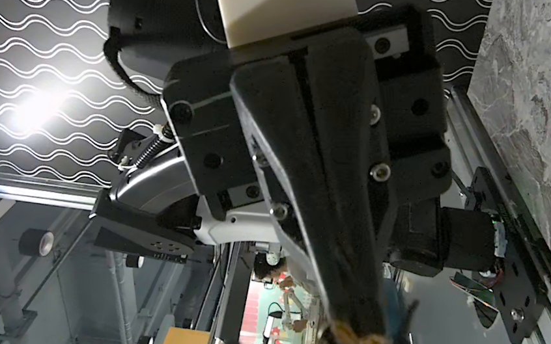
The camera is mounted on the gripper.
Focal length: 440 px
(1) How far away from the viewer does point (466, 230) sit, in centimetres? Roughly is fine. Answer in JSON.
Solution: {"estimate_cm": 48}
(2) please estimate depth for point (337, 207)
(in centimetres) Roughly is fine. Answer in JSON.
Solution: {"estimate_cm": 11}
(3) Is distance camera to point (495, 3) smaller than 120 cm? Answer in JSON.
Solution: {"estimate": true}
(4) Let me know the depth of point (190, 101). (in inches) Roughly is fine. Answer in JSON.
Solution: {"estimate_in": 7}
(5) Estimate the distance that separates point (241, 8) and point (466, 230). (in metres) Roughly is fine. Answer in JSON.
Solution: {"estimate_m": 0.41}
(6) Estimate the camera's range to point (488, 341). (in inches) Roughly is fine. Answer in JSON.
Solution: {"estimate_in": 20}
